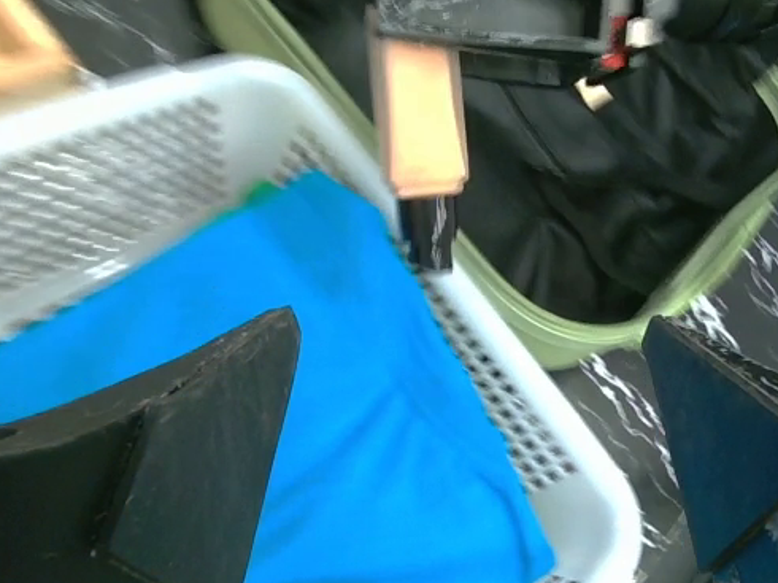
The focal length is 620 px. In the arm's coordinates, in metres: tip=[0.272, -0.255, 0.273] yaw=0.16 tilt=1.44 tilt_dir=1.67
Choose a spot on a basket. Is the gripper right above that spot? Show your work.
Basket: pixel (91, 181)
Spot straight below the gripper: (336, 474)
Error right in the image ≈ -0.144 m
Error up in the image ≈ 0.138 m
Image right, in the arm's axes = (cos(yaw), sin(yaw)) = (cos(0.16), sin(0.16)) = (0.987, 0.159)
Image up, in the arm's axes = (-sin(yaw), cos(yaw)) = (-0.159, 0.987)
Move = error right × image right + error up × image up = -0.144 × (0.987, 0.159) + 0.138 × (-0.159, 0.987) = (-0.164, 0.113) m
Goal = tip + move = (0.272, -0.255) + (-0.164, 0.113) = (0.108, -0.142) m
Length of the move = √((-0.164)² + 0.113²) = 0.199 m
Lined up (within 0.02 m)? 0.199 ≥ 0.02, so no
